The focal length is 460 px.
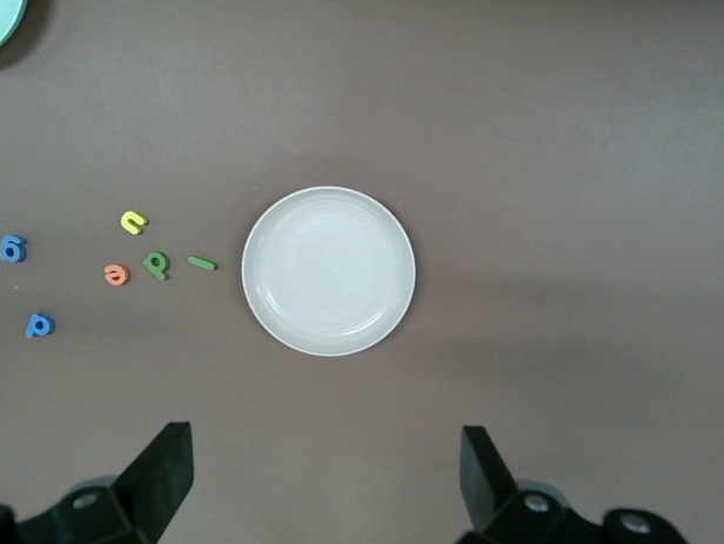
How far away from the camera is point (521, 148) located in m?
0.513

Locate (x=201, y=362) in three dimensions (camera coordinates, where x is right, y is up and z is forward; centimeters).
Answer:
(-20.3, -11.4, 57.5)

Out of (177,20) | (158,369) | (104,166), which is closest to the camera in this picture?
(177,20)

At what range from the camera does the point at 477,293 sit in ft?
1.795

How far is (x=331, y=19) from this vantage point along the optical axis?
0.492 meters

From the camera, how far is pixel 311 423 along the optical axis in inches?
23.11

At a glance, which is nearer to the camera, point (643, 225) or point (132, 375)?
point (643, 225)

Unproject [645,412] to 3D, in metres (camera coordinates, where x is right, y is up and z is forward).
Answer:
(0.355, -0.175, 0.569)

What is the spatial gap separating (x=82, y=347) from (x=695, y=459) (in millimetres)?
793

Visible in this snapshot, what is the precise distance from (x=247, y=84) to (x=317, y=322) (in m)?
0.285

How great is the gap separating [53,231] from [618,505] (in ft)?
2.596

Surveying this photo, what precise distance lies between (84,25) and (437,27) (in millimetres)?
391

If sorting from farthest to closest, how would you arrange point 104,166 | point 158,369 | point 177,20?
point 158,369 → point 104,166 → point 177,20

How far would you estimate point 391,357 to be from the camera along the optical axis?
0.566 m

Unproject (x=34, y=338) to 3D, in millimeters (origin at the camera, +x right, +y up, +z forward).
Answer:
(-417, -85, 577)

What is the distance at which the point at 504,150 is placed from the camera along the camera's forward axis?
0.514 m

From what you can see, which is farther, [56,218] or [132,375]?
[132,375]

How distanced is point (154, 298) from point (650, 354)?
2.008 feet

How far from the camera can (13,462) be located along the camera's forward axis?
2.009 feet

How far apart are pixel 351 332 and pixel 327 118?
0.250m

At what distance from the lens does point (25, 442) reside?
60.6 centimetres

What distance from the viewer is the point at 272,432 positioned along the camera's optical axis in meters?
0.591

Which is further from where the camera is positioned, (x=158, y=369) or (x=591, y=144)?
(x=158, y=369)
